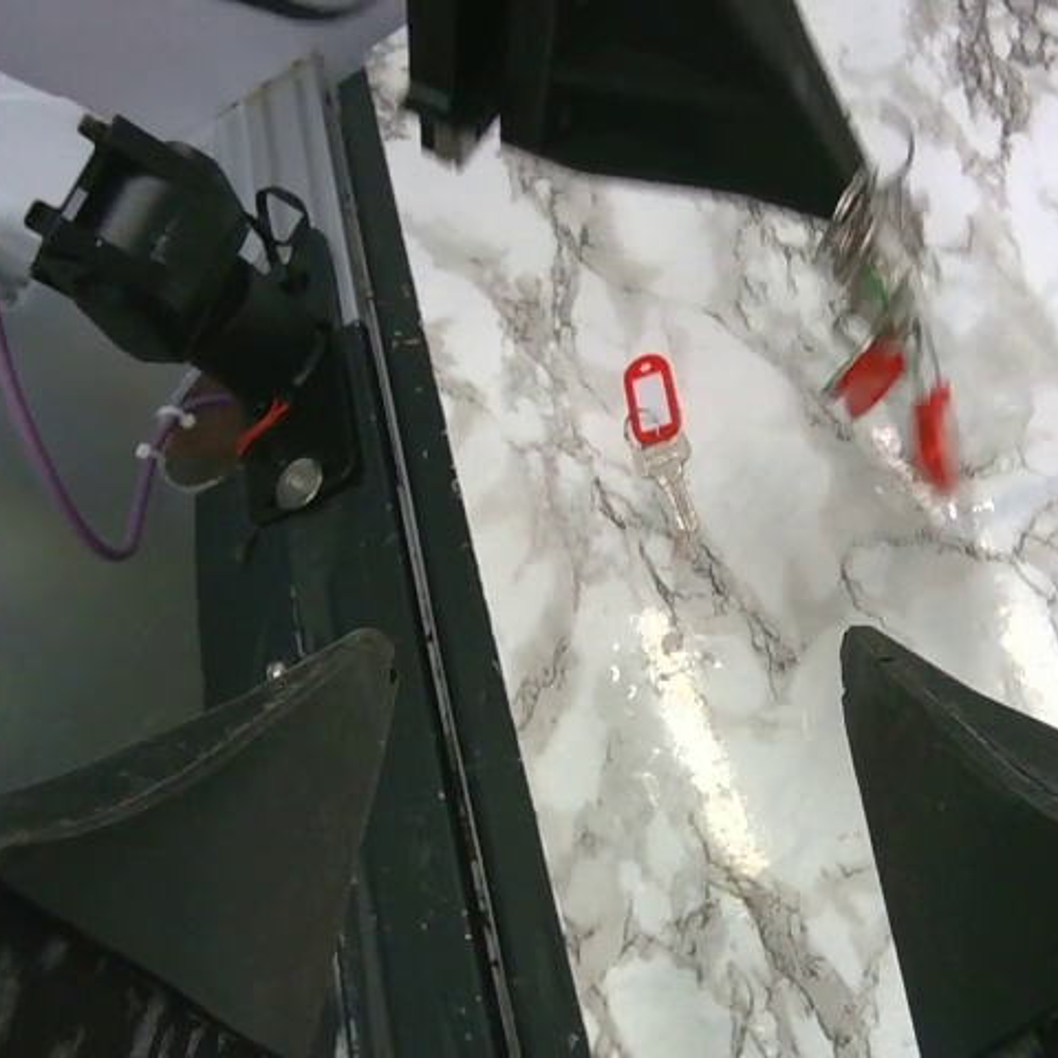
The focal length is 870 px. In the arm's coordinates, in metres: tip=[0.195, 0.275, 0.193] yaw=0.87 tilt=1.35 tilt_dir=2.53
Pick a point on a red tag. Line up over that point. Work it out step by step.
Red tag: pixel (653, 411)
Spot straight below the gripper: (820, 803)
Gap right in the image ≈ -0.057 m
Gap up in the image ≈ 0.173 m
Image right, in the arm's axes = (cos(yaw), sin(yaw)) = (cos(0.87), sin(0.87)) = (0.645, 0.764)
Image up, in the arm's axes = (-sin(yaw), cos(yaw)) = (-0.764, 0.645)
Move = gap right × image right + gap up × image up = -0.057 × (0.645, 0.764) + 0.173 × (-0.764, 0.645) = (-0.169, 0.068) m
New position = tip + move = (0.195, 0.275) + (-0.169, 0.068) = (0.026, 0.343) m
Distance to move = √((-0.169)² + 0.068²) = 0.182 m
Lined up already (within 0.02 m)? 0.182 ≥ 0.02, so no
